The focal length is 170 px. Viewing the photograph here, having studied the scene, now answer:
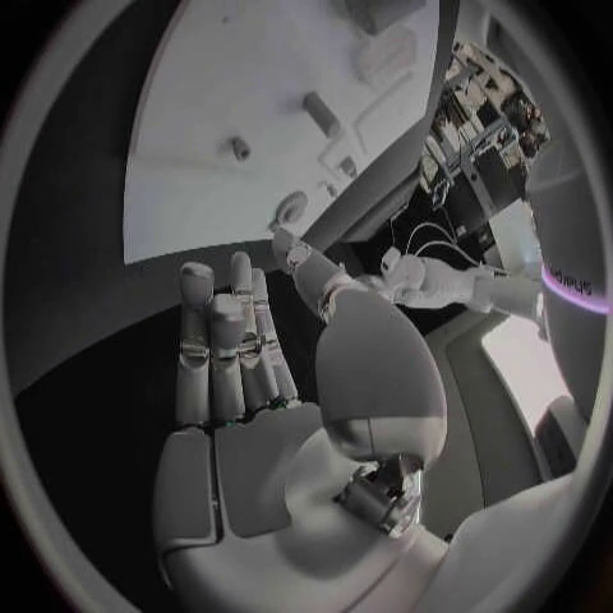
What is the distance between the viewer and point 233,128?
4.05 inches

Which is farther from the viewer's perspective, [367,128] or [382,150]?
[382,150]

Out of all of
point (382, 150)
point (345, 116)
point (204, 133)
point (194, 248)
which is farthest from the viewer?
point (382, 150)

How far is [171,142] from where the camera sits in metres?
0.077

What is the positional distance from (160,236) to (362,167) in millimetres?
381

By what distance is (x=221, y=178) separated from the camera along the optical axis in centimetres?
14.3

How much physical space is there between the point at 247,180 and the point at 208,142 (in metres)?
0.073

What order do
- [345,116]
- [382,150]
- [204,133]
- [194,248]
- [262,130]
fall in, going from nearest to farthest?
1. [204,133]
2. [262,130]
3. [345,116]
4. [194,248]
5. [382,150]

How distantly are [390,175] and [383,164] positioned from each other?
149 mm

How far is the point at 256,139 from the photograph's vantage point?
0.127 meters

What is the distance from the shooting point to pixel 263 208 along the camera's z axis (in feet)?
0.794

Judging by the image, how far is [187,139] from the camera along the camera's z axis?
0.278ft

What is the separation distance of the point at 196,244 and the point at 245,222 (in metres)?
0.079

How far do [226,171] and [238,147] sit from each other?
3.5 centimetres

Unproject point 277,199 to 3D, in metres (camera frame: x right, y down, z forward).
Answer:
(-0.036, -0.130, 0.244)

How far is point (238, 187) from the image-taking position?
16.9 cm

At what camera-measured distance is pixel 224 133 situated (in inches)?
4.00

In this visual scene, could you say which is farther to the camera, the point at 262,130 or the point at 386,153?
the point at 386,153

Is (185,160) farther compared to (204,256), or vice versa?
(204,256)

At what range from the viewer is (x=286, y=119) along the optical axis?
12.5cm

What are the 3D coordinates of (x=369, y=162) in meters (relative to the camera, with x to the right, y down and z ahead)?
(0.151, -0.254, 0.316)

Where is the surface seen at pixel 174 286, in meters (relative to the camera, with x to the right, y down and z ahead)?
(-0.214, -0.026, 0.244)

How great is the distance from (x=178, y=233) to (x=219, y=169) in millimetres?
81
